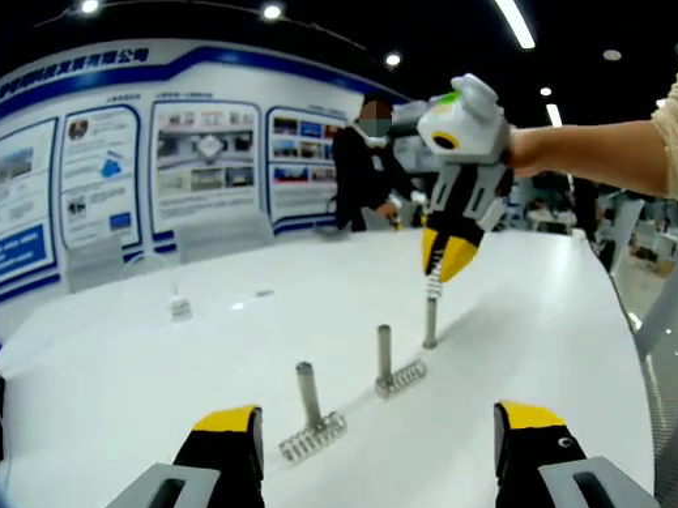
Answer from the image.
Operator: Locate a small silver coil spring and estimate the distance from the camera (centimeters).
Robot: (434,274), 27.3 cm
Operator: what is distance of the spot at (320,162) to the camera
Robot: about 256.8 cm
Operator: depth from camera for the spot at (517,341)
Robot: about 26.7 cm
